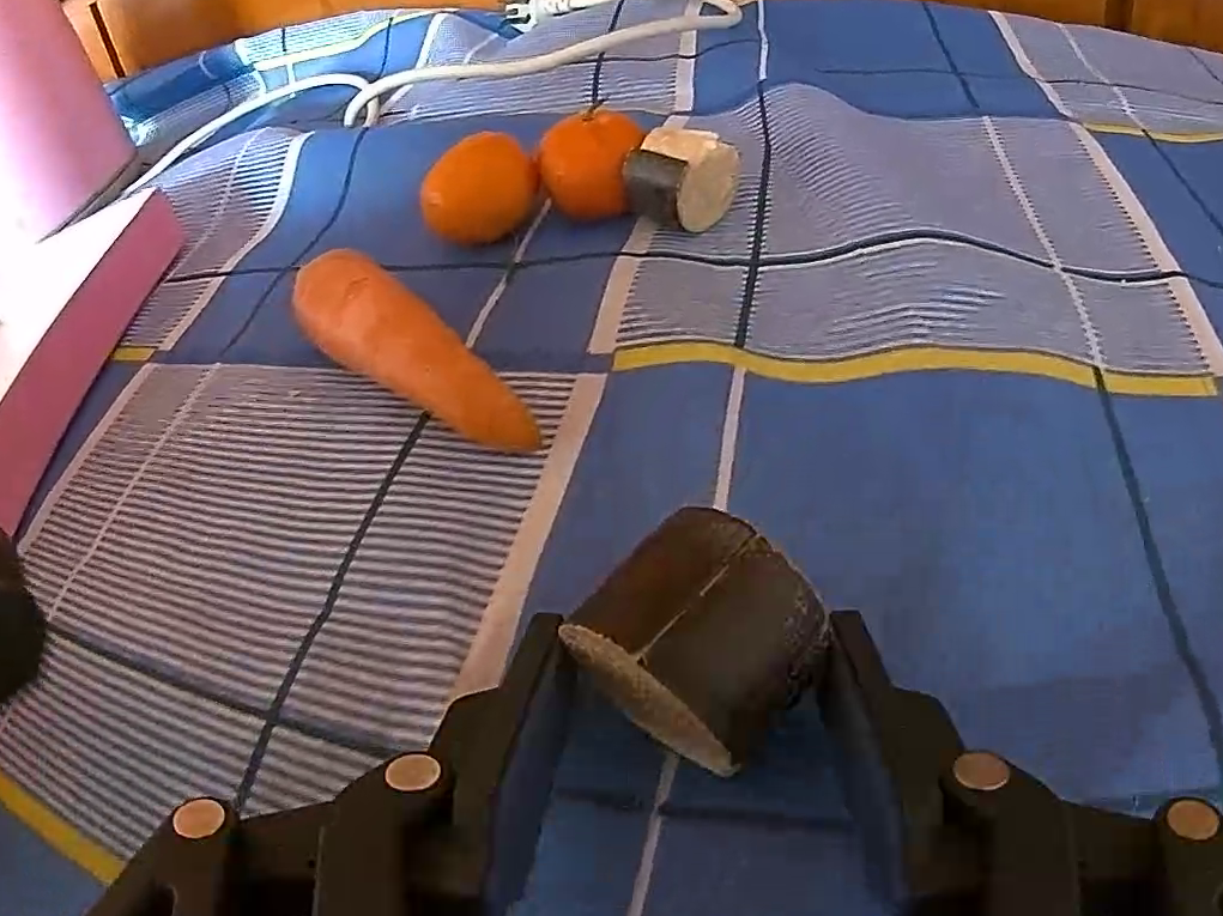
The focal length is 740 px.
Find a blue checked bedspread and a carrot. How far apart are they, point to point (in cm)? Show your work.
Blue checked bedspread: pixel (1198, 434), depth ~ 14.7 cm
Carrot: pixel (359, 315), depth ~ 17.3 cm
Offset across the image ~ 20.8 cm
Depth offset = 17.3 - 14.7 = 2.6 cm
Distance = sqrt(offset across the image**2 + depth offset**2) = sqrt(20.8**2 + 2.6**2) = 21.0 cm
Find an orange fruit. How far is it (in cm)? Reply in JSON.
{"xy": [479, 190], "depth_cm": 21.8}
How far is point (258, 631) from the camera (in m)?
0.135
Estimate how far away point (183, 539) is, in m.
0.155
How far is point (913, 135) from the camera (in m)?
0.252
